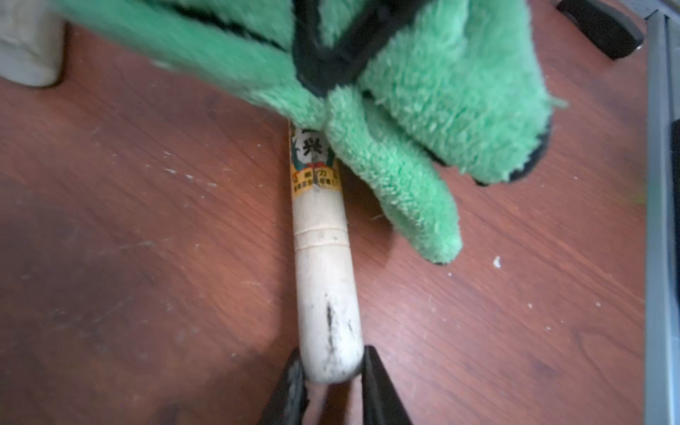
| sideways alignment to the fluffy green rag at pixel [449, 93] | right 3 cm |
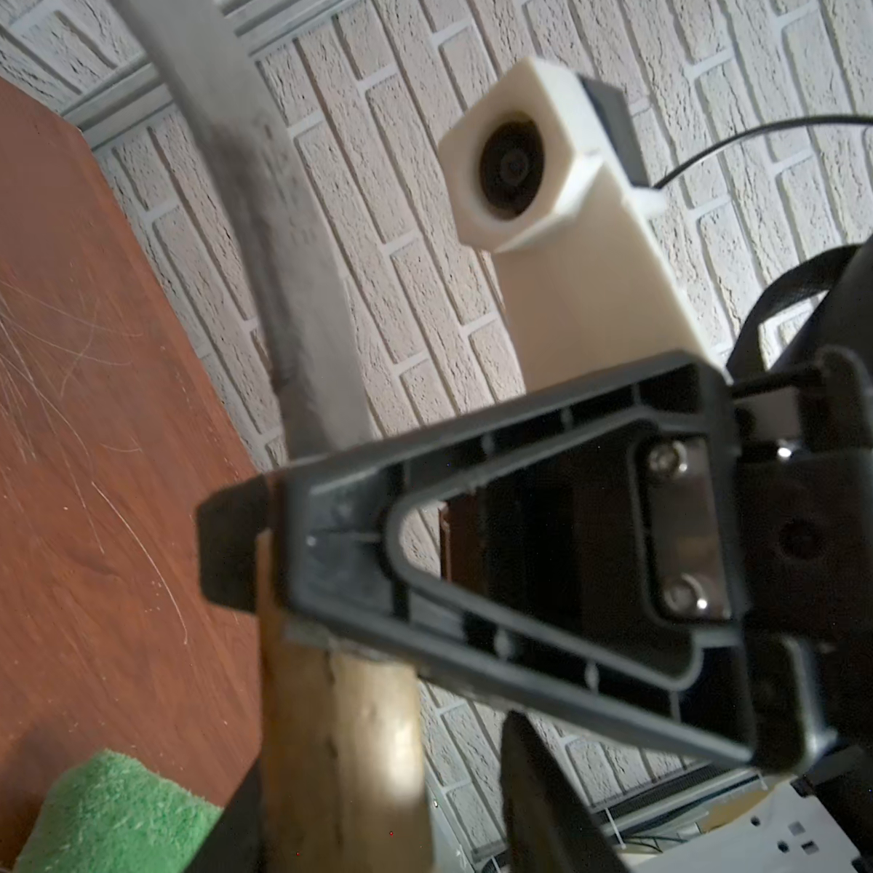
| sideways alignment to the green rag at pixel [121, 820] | left 11 cm |
